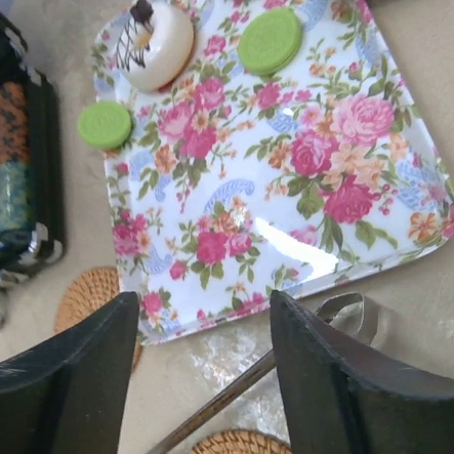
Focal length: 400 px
Compared with the fingertips, the white donut located at column 154, row 48 sits off to the side by 3.6 cm left.
Compared with the fingertips, the floral tray located at column 297, row 181 sits off to the side by 5.7 cm right.
The forward distance from the fingertips along the tool axis to the floral tray located at column 297, row 181 is 10.7 cm.
The white donut located at column 154, row 48 sits 29.4 cm from the camera.
